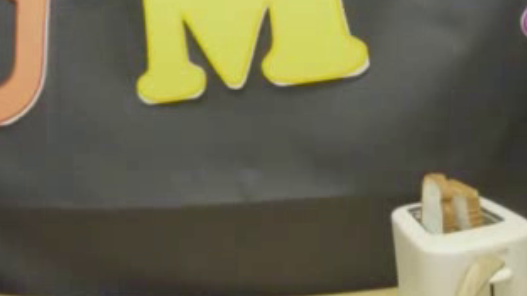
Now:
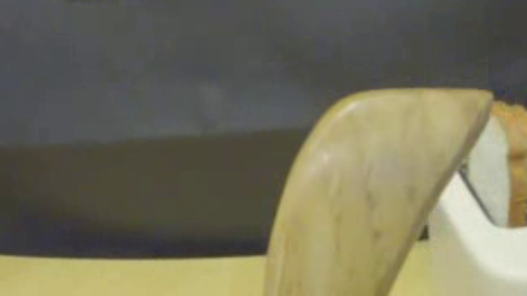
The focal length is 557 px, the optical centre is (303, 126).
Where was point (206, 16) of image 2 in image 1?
[250, 122]
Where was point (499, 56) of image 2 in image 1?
[441, 152]
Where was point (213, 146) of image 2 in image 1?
[247, 214]
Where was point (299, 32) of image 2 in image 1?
[312, 136]
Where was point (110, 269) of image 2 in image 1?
out of view
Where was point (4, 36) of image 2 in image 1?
[88, 127]
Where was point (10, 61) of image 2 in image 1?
[94, 147]
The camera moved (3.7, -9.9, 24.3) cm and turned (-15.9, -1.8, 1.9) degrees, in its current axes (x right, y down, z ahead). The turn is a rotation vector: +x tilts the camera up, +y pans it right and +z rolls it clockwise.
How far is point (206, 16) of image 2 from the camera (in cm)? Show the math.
Same point in image 1: (250, 122)
Lens distortion: too large to triangulate
Depth ≈ 50.7 cm
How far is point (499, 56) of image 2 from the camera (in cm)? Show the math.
Same point in image 1: (441, 152)
Lens distortion: too large to triangulate
Depth ≈ 45.3 cm
